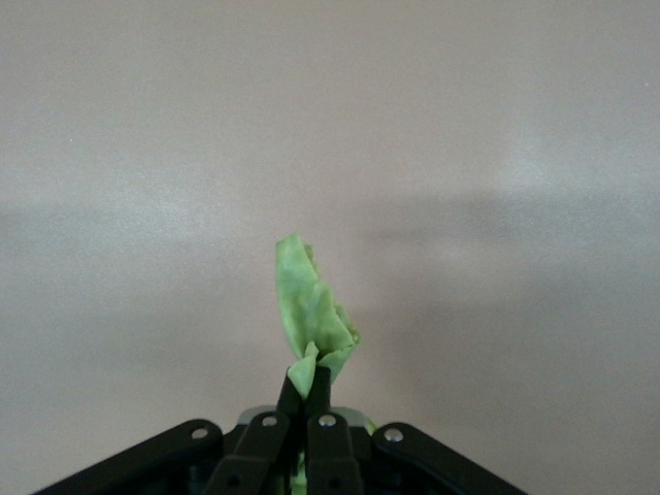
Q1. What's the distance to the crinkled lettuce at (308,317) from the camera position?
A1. 157 millimeters.

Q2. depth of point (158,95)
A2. 267 millimeters.

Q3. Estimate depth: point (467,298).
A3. 281 millimeters.

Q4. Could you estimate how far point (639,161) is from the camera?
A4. 274 millimeters.

